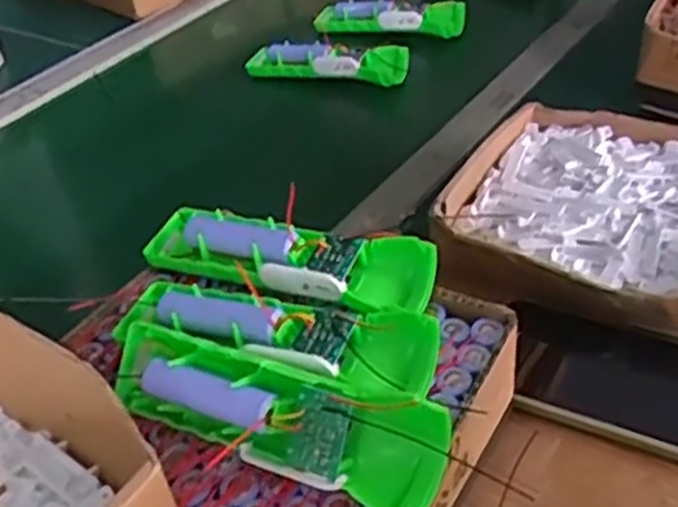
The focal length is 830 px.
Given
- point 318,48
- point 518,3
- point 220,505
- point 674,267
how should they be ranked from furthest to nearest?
point 518,3 > point 318,48 > point 674,267 > point 220,505

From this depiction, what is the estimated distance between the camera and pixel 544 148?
625 mm

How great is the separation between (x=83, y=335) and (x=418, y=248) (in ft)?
0.612

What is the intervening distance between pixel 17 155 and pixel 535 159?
0.539 metres

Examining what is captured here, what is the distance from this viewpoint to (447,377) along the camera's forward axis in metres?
0.411

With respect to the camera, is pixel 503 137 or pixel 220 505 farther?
pixel 503 137

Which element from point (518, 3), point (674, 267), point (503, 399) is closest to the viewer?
point (503, 399)

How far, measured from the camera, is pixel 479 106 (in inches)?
29.14

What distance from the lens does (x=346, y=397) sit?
1.175 feet

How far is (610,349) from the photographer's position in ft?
1.724

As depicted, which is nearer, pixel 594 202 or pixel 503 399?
pixel 503 399

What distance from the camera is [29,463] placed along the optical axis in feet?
1.260

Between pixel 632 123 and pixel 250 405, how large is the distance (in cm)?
39.6

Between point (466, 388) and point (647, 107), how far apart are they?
0.404 metres

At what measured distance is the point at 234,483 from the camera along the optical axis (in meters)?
0.386

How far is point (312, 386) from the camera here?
0.367 metres

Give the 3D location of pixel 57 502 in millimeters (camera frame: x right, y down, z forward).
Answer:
(-118, 105, 371)

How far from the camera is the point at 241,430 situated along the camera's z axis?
0.380m

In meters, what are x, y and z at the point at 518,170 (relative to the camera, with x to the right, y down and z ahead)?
(0.135, -0.063, 0.612)

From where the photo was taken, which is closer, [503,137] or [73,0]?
[503,137]

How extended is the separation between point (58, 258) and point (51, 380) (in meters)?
0.602

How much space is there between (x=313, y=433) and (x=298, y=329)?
0.064 metres

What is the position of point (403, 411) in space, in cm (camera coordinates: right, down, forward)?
(2.7, 6.5, 34.3)
